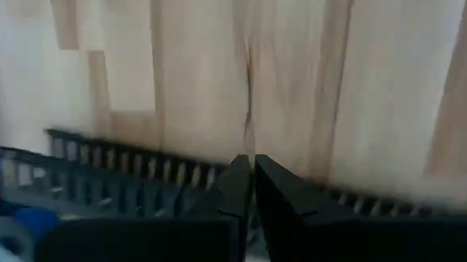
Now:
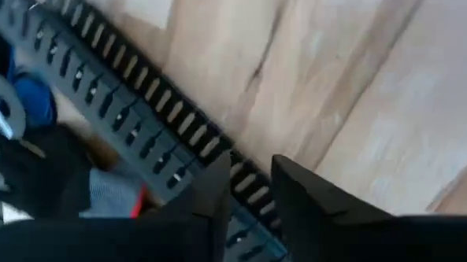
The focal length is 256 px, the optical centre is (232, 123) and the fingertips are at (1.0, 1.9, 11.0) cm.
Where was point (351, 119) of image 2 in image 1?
[341, 110]
